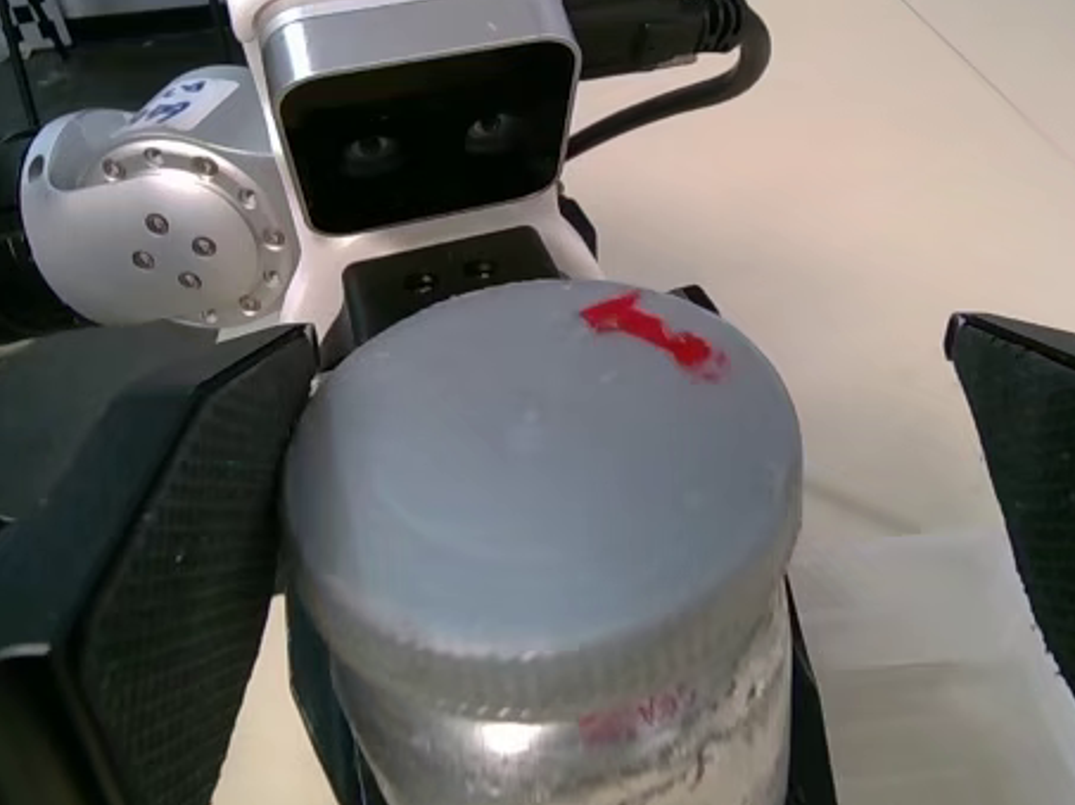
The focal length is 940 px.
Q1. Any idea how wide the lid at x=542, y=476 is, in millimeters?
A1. 46 mm

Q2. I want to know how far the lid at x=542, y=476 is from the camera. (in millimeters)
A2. 81 mm

